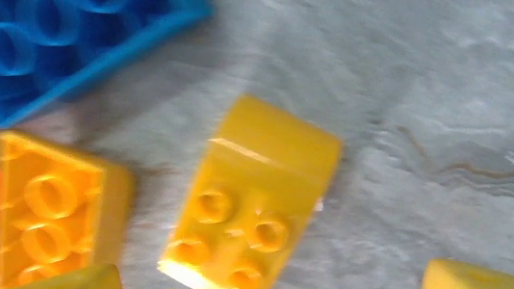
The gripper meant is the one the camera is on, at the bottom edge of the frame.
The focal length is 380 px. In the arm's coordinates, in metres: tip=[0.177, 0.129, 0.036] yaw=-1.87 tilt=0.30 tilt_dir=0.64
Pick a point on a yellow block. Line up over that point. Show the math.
Yellow block: pixel (61, 199)
Going straight down, the gripper lands at: (280, 260)
Error right in the picture ≈ -0.063 m
Error up in the picture ≈ 0.014 m
Picture right, in the arm's axes = (cos(yaw), sin(yaw)) = (cos(-1.87), sin(-1.87)) = (-0.295, -0.956)
Picture up, in the arm's axes = (-sin(yaw), cos(yaw)) = (0.956, -0.295)
Move = error right · picture right + error up · picture up = -0.063 · (-0.295, -0.956) + 0.014 · (0.956, -0.295) = (0.032, 0.056) m
Goal = tip + move = (0.177, 0.129) + (0.032, 0.056) = (0.209, 0.185) m
Length of the move = √(0.032² + 0.056²) = 0.064 m
Lined up before moving (within 0.02 m)? 0.064 ≥ 0.02, so no
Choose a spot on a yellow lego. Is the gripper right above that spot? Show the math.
Yellow lego: pixel (269, 166)
Going straight down, the gripper lands at: (280, 260)
Error right in the picture ≈ -0.003 m
Error up in the picture ≈ 0.027 m
Picture right, in the arm's axes = (cos(yaw), sin(yaw)) = (cos(-1.87), sin(-1.87)) = (-0.295, -0.956)
Picture up, in the arm's axes = (-sin(yaw), cos(yaw)) = (0.956, -0.295)
Move = error right · picture right + error up · picture up = -0.003 · (-0.295, -0.956) + 0.027 · (0.956, -0.295) = (0.027, -0.005) m
Goal = tip + move = (0.177, 0.129) + (0.027, -0.005) = (0.204, 0.124) m
Length of the move = √(0.027² + (-0.005)²) = 0.027 m
Lined up (within 0.02 m)? 0.027 ≥ 0.02, so no
